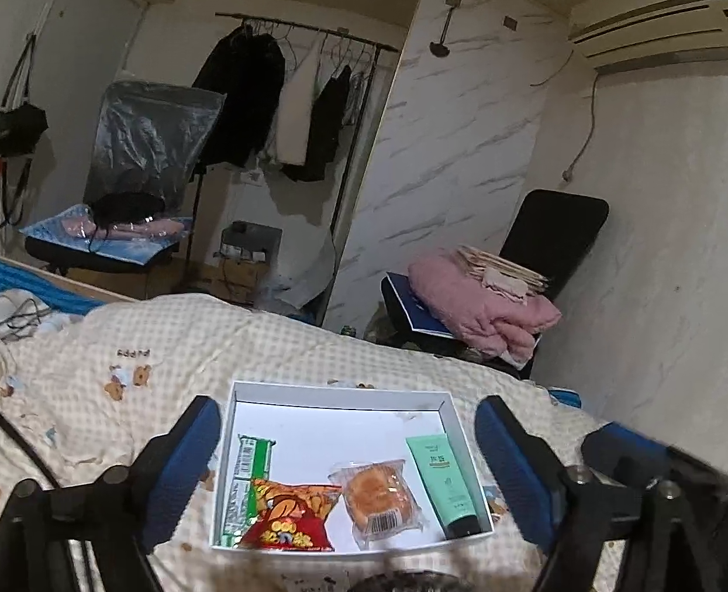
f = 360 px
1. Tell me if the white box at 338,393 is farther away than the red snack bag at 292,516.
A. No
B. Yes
B
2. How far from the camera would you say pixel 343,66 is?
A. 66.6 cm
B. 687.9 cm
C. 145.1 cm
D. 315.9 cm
C
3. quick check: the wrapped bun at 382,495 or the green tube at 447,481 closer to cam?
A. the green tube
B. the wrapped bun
B
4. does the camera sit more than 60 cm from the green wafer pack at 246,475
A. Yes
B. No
B
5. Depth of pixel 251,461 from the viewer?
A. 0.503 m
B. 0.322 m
B
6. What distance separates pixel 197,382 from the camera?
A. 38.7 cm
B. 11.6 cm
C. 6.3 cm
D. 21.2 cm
A
